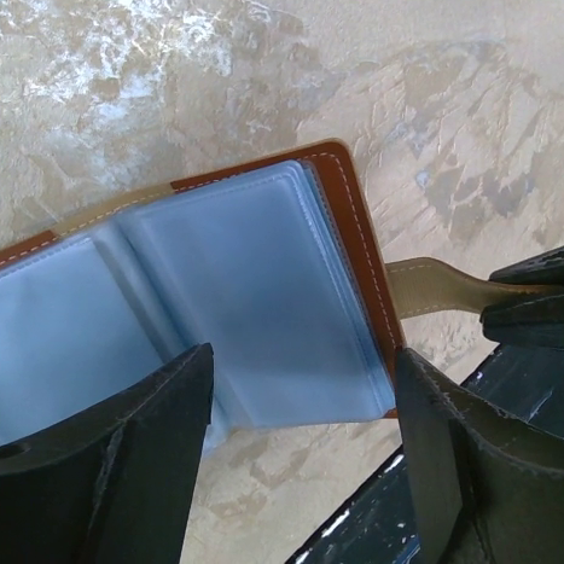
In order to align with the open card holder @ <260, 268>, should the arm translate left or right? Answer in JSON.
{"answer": "left"}
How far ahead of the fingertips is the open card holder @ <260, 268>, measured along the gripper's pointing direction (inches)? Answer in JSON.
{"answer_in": 0.6}
